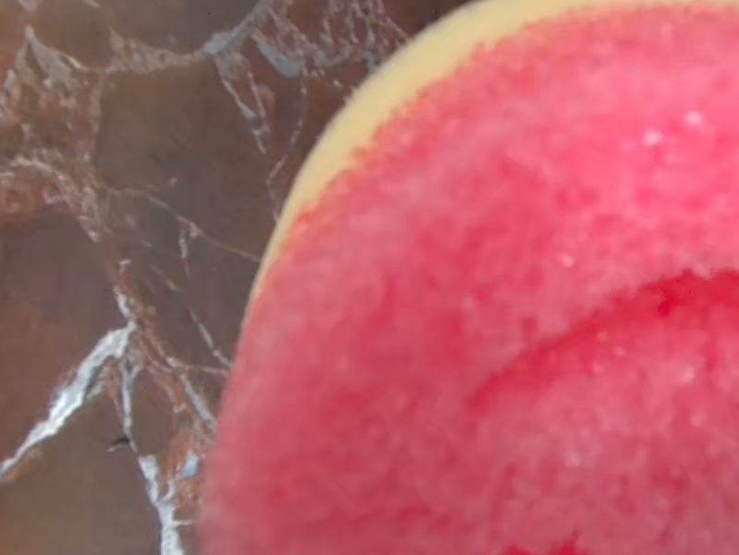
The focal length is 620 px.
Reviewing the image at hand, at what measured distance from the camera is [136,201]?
0.131 metres

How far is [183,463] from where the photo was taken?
14.8cm

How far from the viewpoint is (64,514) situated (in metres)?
0.163

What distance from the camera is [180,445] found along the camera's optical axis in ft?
0.482

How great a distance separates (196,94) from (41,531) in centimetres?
10.0

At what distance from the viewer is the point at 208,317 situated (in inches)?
5.29

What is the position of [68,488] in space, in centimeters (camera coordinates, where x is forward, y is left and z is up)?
(16.0, 5.9, -3.9)

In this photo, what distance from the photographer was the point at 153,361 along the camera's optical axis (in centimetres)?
14.2

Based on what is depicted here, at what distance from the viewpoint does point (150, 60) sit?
0.120m

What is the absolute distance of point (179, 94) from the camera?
0.120 m

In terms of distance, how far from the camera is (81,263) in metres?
0.139

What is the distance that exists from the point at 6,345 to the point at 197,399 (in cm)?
4.0

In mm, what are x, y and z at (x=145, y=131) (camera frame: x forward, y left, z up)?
(125, 38, 26)

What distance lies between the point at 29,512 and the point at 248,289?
0.074m

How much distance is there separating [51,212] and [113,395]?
0.036 m

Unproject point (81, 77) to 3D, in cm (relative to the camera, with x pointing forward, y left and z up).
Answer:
(12.6, 4.9, 3.4)
